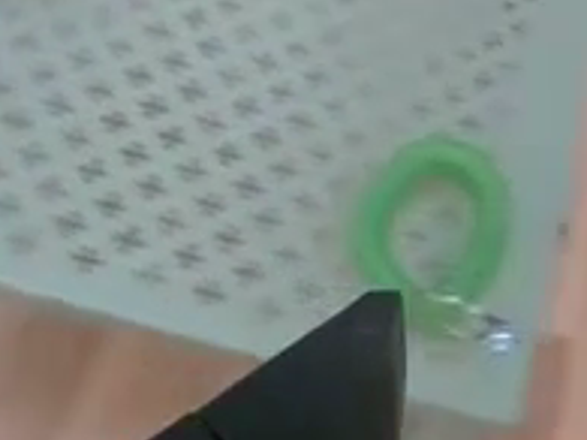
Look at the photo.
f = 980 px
### Find the depth of the surface at (332, 296). Answer in cm. A rough figure will do. Leave out the unit.
27

### Where along the depth axis is the surface at (251, 176), counting from the camera? Answer in cm. A rough figure will do. Leave out the unit.
28

### At what distance from the camera does the surface at (28, 272) appear? Answer in cm. A rough figure will do. Leave out the unit.
27

### Next: the surface at (179, 408) or the surface at (507, 405), which is closer to the camera?
surface at (507, 405)

### Tell me the distance from the viewpoint to the surface at (209, 260). Answer in cm. A rough figure will do. Leave out the unit.
27

### Depth to the surface at (389, 103), please. Answer in cm. A rough figure will do. Leave out the unit.
29

